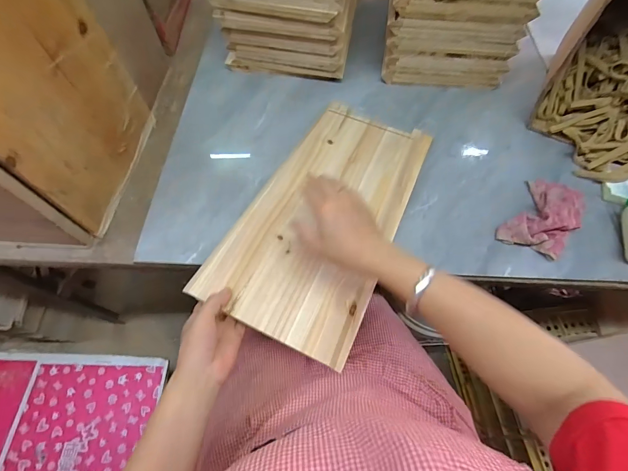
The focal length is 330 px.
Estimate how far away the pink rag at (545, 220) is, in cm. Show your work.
Opposite edges: (495, 238), (582, 195)
Physical span ≈ 16.4 cm
Span in pixels = √((582 - 495)² + (238 - 195)²) = 97 px
Distance from the camera = focal length · physical span / span in pixels = 330 · 16.4 / 97 = 55.8 cm
